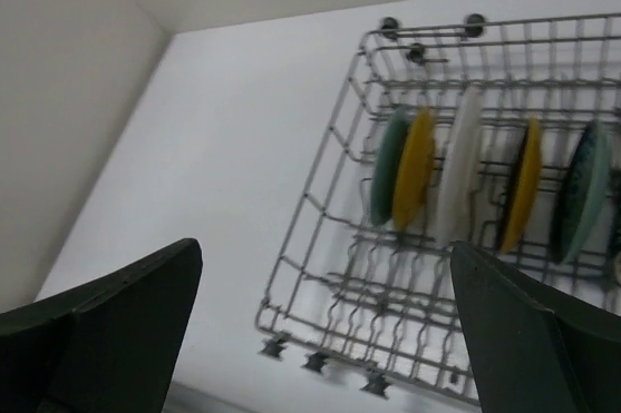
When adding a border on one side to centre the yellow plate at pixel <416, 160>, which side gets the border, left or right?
Right.
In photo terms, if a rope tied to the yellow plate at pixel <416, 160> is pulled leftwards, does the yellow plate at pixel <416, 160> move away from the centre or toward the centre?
Toward the centre.
